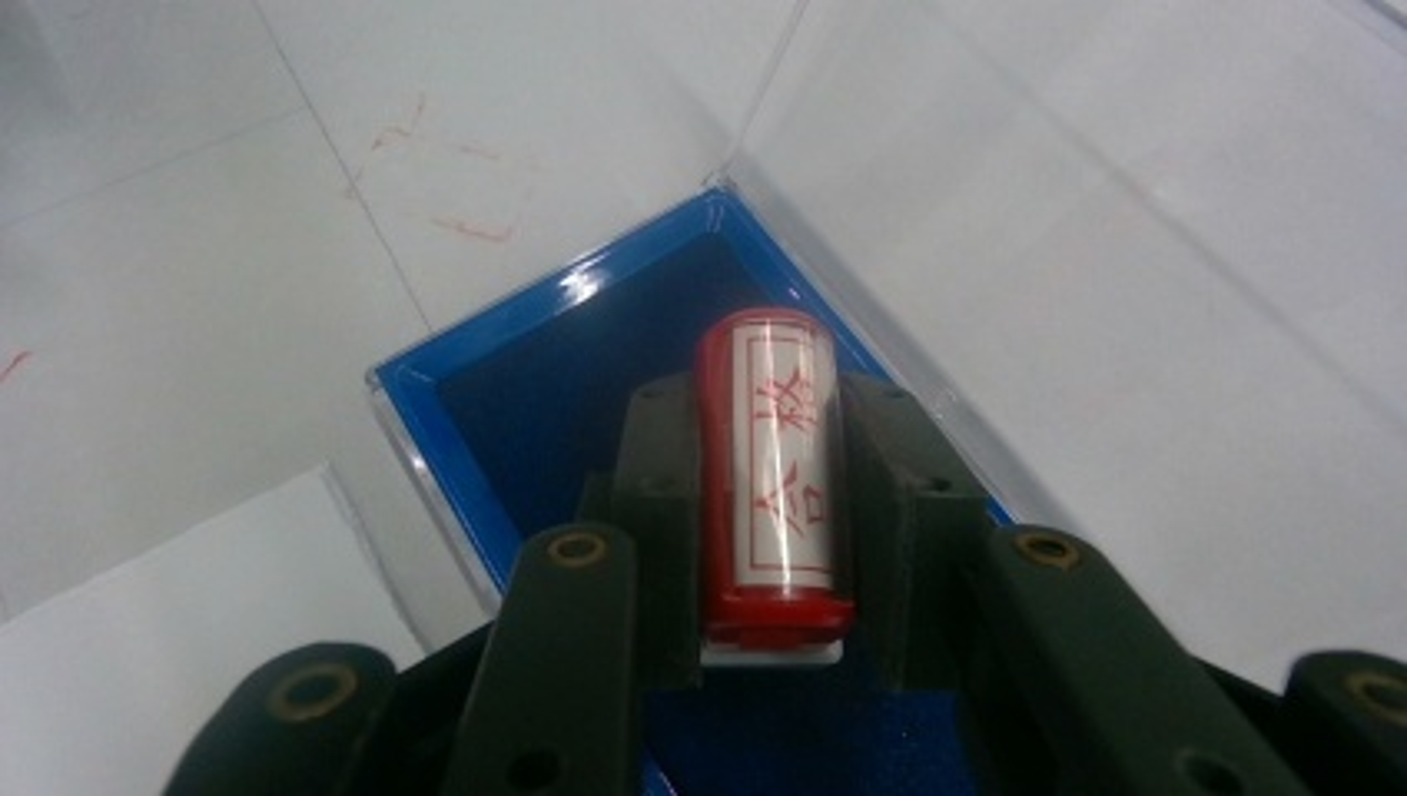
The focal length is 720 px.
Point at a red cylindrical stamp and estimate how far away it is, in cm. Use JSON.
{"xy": [778, 608], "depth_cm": 7.9}
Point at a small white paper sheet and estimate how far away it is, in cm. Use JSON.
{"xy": [131, 655], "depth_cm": 13.1}
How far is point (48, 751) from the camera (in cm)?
12.4
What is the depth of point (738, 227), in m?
0.153
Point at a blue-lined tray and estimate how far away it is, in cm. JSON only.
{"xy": [506, 396], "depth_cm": 13.8}
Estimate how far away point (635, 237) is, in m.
0.152
